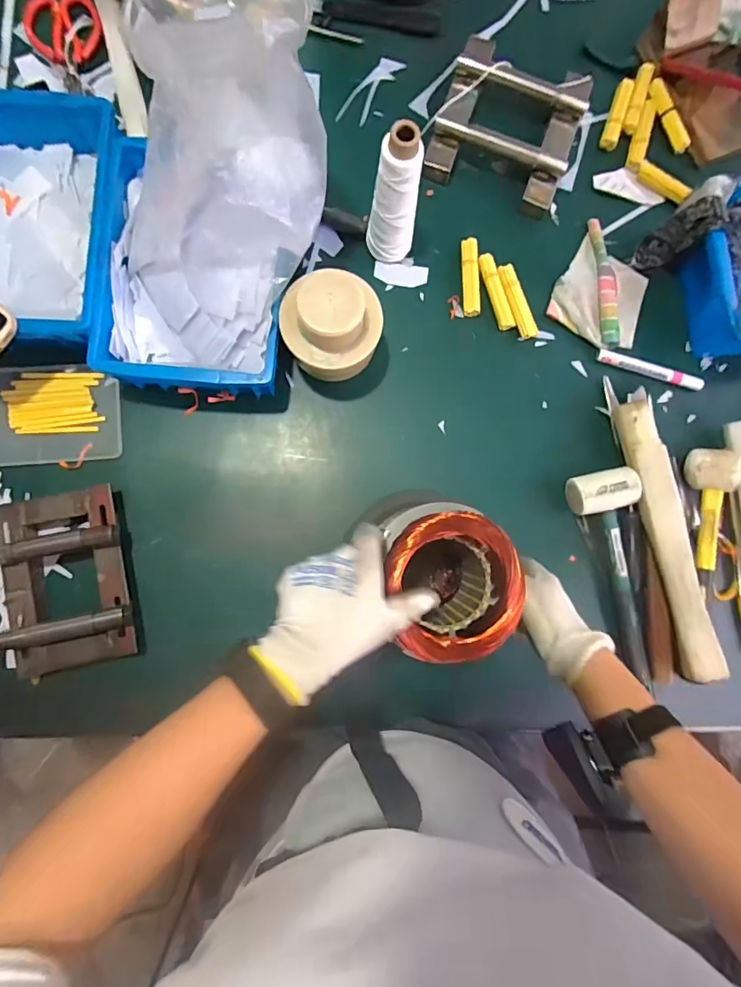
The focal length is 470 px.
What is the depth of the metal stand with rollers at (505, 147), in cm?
62.3
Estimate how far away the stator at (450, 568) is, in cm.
48.0
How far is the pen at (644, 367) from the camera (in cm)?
61.2
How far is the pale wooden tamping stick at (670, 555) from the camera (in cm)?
56.8
